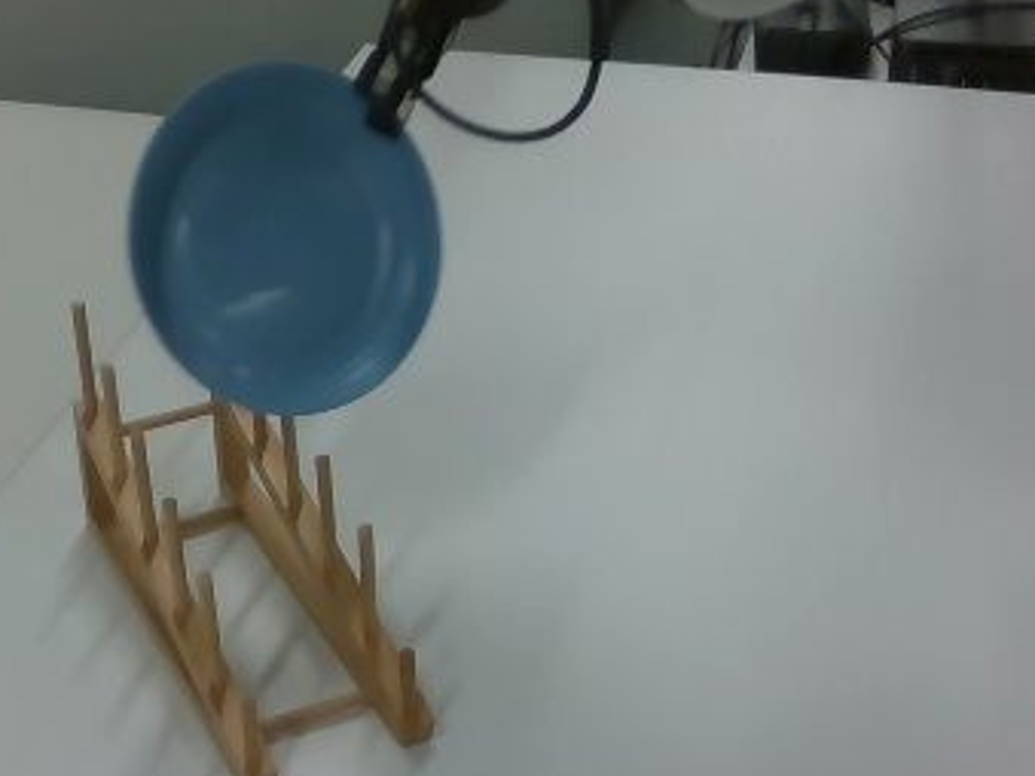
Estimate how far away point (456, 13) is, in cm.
93.9
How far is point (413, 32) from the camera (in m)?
0.96
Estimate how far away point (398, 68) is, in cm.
97.0
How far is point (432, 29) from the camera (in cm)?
95.5
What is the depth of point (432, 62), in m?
0.99
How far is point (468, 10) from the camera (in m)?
0.94
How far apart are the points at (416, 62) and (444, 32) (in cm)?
3.5
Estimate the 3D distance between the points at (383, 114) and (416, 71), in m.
0.05
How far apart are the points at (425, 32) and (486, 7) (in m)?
0.03
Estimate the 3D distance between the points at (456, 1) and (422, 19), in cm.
2.2
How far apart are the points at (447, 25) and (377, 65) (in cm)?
4.1
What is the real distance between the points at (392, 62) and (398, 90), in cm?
1.5
